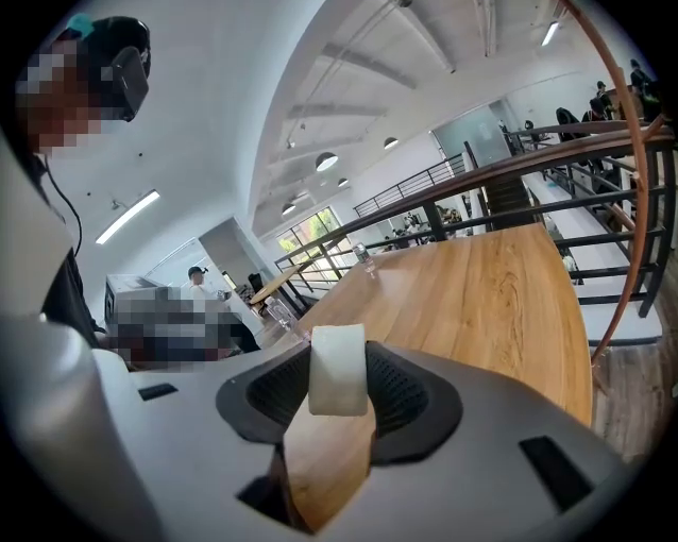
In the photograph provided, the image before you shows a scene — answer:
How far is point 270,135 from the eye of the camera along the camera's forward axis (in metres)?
1.180

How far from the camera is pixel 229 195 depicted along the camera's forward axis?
9.087 feet

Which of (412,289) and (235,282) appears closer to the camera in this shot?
(412,289)

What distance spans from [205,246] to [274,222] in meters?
2.797

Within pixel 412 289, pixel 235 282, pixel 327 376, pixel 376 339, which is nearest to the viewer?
pixel 327 376

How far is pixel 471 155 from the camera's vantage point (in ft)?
10.763

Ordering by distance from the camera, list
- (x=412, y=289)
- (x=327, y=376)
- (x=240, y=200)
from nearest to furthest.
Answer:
(x=327, y=376) < (x=412, y=289) < (x=240, y=200)

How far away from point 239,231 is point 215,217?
58.6 centimetres

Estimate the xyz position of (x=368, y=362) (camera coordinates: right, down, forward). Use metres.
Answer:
(0.018, 0.058, 0.093)

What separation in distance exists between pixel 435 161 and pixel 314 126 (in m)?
3.917

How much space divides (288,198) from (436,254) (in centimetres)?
590.1

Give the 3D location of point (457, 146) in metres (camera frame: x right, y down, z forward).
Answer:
(3.844, -4.012, 3.654)

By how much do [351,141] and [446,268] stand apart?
5.932 meters

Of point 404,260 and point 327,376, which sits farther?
point 404,260

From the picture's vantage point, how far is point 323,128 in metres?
3.156

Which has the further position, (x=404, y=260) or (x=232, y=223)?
(x=232, y=223)

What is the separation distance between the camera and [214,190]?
2586 millimetres

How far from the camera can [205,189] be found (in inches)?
97.86

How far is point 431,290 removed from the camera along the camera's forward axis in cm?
47.2

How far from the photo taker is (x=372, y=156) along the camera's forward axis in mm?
5114

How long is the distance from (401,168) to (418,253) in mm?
5878

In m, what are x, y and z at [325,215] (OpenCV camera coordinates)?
(-0.572, -2.397, 6.648)

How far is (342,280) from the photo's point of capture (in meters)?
0.981
